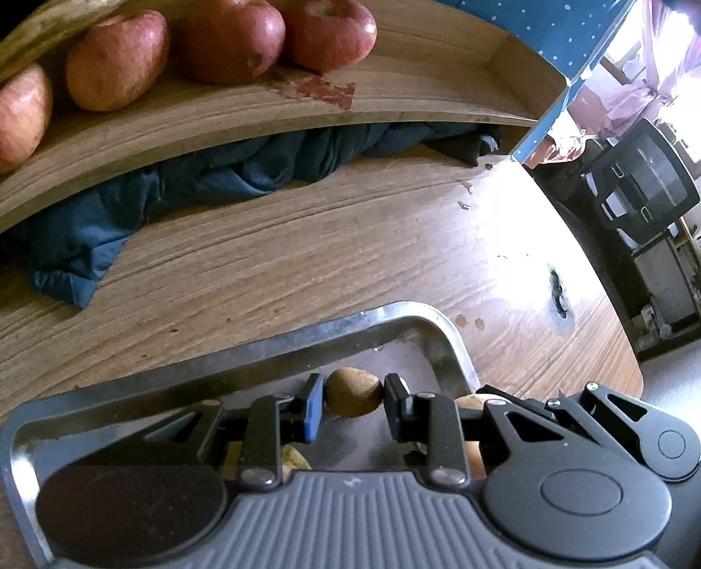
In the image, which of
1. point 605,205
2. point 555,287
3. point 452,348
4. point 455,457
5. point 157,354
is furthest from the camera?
point 605,205

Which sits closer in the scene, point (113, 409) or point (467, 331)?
point (113, 409)

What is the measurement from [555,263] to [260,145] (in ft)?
1.002

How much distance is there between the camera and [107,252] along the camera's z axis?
0.154 meters

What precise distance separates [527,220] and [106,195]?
373 mm

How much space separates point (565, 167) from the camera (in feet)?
4.781

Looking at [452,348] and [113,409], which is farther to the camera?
[452,348]

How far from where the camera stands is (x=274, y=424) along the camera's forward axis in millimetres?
82

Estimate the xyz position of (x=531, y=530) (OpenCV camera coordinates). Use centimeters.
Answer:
(3.1, 4.0, 4.0)

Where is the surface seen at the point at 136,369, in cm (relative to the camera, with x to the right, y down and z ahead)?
(-12.1, 3.8, 14.8)

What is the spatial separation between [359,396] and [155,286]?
13.4cm

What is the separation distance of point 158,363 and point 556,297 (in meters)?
0.335

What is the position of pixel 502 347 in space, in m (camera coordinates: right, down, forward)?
(0.114, 0.036, 0.233)

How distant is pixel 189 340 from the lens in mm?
165

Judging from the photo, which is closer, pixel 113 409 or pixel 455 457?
pixel 455 457

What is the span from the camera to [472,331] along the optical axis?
229 millimetres

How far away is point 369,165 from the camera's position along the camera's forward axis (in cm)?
26.2

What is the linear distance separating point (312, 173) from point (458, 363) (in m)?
0.169

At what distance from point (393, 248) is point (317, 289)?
0.068 metres

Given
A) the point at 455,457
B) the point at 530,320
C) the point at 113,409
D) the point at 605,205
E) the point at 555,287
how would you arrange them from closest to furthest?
the point at 455,457
the point at 113,409
the point at 530,320
the point at 555,287
the point at 605,205

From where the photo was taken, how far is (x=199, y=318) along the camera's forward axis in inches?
6.76

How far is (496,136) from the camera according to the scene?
1.023ft

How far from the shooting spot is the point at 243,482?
0.057 metres
